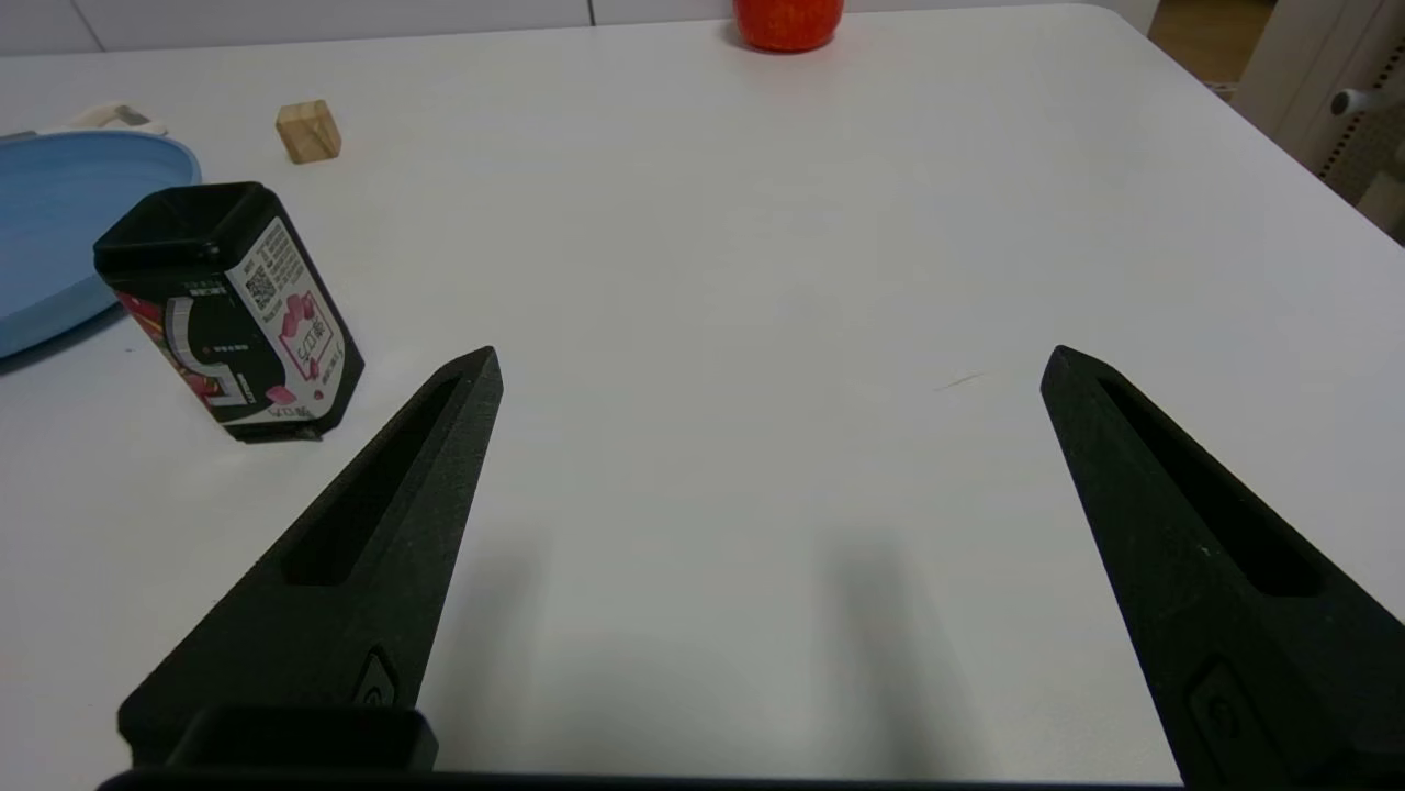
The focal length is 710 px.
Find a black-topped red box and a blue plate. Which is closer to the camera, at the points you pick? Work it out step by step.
Black-topped red box: at (225, 313), depth ~ 21.7 cm
Blue plate: at (65, 210), depth ~ 38.2 cm
Compare the depths: 21.7 < 38.2
Closer: black-topped red box
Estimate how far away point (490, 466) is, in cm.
24.3
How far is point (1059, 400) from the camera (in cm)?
11.2
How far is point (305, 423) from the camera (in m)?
0.25
